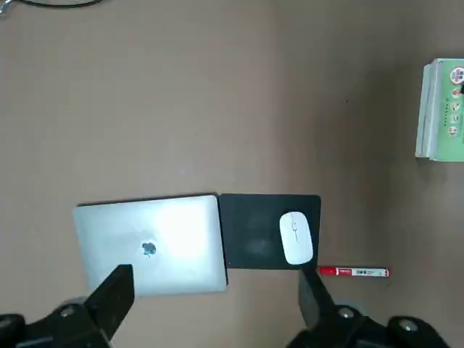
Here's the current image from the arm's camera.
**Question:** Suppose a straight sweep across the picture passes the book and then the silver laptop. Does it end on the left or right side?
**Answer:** left

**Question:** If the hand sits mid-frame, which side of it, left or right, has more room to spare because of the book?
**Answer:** left

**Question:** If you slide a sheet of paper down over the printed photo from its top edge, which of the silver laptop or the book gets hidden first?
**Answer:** the book

